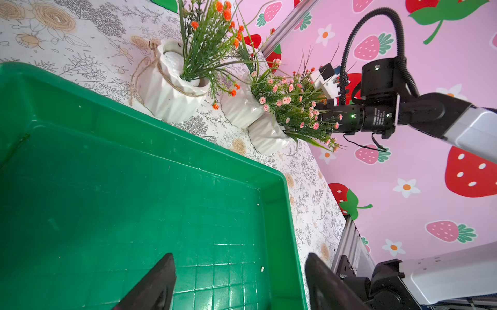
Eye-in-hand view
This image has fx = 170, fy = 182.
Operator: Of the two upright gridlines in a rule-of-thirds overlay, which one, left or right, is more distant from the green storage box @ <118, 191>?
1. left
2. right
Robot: 2
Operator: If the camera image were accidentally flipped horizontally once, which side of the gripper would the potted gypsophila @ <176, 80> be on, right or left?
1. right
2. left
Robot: 1
